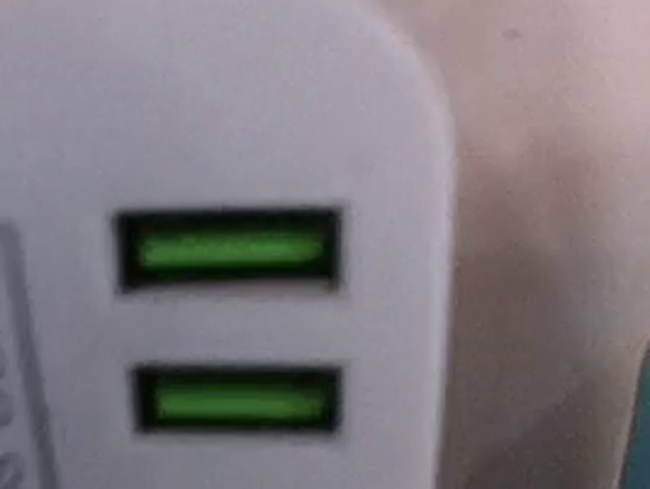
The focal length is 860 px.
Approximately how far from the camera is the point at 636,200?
7.7 cm

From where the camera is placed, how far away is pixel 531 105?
0.07 m

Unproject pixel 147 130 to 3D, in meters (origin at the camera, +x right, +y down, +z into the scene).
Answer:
(-0.010, -0.007, 0.051)

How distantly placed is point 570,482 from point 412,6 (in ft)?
0.17

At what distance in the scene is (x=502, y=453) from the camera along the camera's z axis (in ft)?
0.28

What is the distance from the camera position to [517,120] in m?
0.07

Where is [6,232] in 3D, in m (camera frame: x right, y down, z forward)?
(-0.020, -0.001, 0.052)

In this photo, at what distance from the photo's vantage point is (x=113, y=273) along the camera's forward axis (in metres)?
0.05

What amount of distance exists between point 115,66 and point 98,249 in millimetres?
11

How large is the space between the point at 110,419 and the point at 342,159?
23 mm

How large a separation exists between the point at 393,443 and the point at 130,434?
0.02 meters

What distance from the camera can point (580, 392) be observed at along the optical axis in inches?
3.29

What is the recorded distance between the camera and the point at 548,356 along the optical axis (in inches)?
3.24

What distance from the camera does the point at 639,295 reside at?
0.08m

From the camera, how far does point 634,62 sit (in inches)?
2.87

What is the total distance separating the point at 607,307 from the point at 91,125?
5.3 cm

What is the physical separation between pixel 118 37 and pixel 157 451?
1.07 inches

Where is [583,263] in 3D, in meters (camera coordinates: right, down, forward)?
(0.024, 0.001, 0.079)
